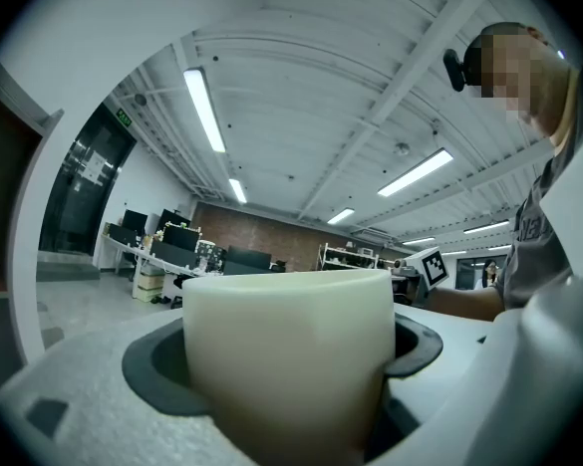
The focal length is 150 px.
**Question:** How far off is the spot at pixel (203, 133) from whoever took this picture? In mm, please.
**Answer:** 1859 mm

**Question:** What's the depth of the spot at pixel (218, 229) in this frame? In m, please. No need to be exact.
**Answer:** 4.06 m

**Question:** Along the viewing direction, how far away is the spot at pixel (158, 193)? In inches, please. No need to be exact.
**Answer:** 106 in

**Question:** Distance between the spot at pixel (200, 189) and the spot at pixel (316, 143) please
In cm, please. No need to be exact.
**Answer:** 350 cm

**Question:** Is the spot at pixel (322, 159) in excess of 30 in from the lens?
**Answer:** Yes

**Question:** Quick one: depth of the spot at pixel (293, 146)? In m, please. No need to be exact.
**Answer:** 2.02 m

